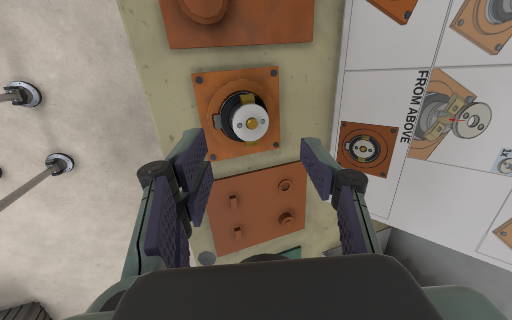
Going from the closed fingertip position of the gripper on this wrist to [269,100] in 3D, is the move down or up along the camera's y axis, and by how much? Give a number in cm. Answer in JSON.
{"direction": "up", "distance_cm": 7.4}

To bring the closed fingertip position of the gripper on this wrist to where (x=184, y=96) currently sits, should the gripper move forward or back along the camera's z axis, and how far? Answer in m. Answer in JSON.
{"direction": "forward", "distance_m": 0.084}

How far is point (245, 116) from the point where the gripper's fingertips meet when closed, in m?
0.086

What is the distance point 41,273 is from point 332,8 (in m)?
1.700

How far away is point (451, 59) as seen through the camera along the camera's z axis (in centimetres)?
19.1

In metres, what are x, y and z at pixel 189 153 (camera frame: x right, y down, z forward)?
(-0.036, -0.003, 0.106)

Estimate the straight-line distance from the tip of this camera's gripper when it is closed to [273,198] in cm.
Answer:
18.6

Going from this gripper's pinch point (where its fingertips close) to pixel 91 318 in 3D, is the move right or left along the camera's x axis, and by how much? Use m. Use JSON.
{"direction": "left", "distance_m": 0.031}

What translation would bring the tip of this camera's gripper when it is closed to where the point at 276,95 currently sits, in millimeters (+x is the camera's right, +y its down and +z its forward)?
(26, -82, 111)

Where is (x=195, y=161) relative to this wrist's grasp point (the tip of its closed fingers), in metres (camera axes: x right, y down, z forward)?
(-0.034, -0.001, -0.020)

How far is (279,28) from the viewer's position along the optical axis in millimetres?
216

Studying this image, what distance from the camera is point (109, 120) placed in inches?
35.32

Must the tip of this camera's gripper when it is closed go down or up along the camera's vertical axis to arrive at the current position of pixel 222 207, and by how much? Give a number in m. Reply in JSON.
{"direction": "down", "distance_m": 0.066}

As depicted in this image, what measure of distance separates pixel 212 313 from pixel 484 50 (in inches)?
11.18

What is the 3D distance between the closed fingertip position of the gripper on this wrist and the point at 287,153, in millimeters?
165

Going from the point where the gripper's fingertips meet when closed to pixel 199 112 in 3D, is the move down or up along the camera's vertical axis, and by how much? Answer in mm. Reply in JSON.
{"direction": "up", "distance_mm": 56}

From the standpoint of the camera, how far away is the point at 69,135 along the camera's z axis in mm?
871

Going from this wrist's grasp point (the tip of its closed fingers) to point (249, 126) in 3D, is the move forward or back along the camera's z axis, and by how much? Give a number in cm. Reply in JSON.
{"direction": "forward", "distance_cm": 7.2}

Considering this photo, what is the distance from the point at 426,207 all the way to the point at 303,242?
0.208m

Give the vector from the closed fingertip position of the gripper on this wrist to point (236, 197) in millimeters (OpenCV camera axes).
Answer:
(-28, 52, 151)
